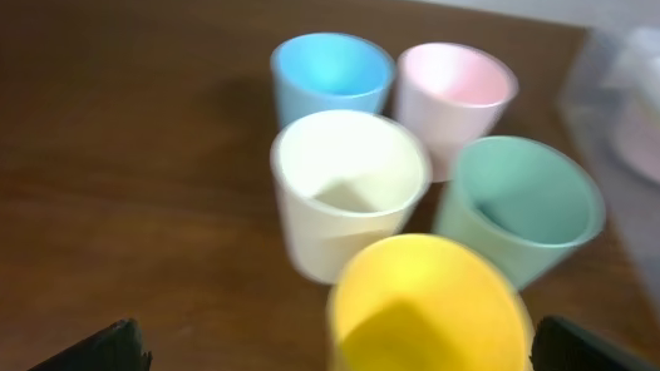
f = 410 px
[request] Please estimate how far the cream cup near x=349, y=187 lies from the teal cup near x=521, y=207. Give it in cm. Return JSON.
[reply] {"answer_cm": 10.9}
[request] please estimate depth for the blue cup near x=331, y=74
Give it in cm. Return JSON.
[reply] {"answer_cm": 30.2}
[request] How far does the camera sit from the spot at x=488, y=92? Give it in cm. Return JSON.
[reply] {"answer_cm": 29.0}
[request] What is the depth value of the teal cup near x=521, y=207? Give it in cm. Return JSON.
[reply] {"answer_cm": 25.2}
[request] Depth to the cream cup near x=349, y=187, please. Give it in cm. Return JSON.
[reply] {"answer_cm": 25.9}
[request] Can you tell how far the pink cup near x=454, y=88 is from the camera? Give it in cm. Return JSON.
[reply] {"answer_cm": 31.0}
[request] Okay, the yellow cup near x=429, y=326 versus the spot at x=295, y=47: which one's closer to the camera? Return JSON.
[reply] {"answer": "yellow cup near x=429, y=326"}
